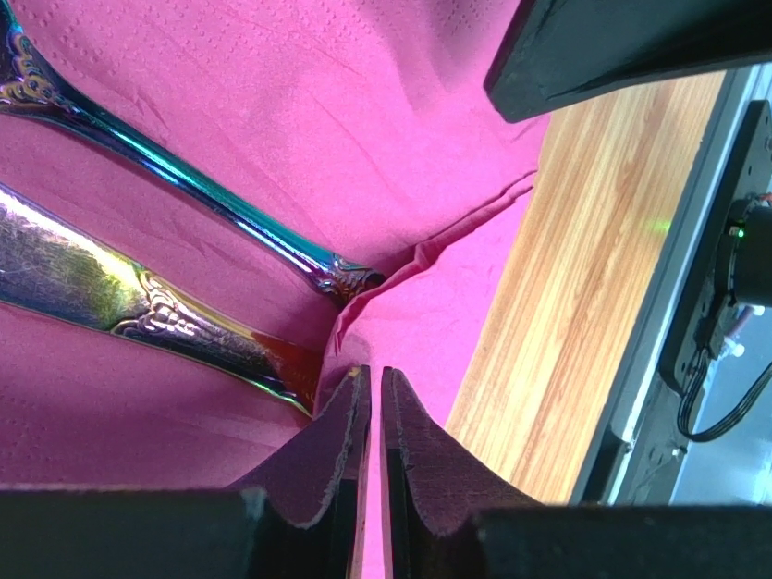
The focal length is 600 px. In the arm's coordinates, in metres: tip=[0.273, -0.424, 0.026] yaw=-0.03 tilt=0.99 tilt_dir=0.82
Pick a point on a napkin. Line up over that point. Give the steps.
Napkin: pixel (195, 53)
Going straight down, the gripper lands at: (342, 373)
Error right in the image ≈ -0.040 m
Error up in the image ≈ 0.073 m
Image right, in the arm's axes = (cos(yaw), sin(yaw)) = (cos(-0.03), sin(-0.03)) = (1.000, -0.030)
Image up, in the arm's axes = (-sin(yaw), cos(yaw)) = (0.030, 1.000)
Move = error right × image right + error up × image up = -0.040 × (1.000, -0.030) + 0.073 × (0.030, 1.000) = (-0.038, 0.074) m
Target = tip + move = (0.273, -0.424) + (-0.038, 0.074) = (0.235, -0.350) m
Distance to move = √((-0.038)² + 0.074²) = 0.083 m
Lined up already (within 0.02 m)? 0.083 ≥ 0.02, so no
